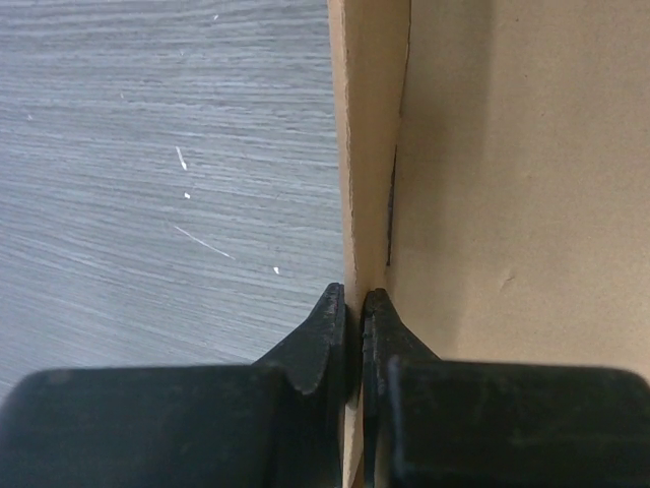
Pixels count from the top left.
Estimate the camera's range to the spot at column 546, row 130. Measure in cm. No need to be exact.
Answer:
Approximately 14 cm.
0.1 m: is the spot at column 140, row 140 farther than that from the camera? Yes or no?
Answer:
yes
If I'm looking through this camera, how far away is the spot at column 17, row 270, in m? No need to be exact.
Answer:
Maybe 0.30 m.
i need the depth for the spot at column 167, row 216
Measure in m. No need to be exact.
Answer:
Maybe 0.22 m.
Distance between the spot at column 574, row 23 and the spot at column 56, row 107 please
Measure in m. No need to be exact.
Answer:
It's about 0.24 m.
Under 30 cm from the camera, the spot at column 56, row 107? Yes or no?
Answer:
yes
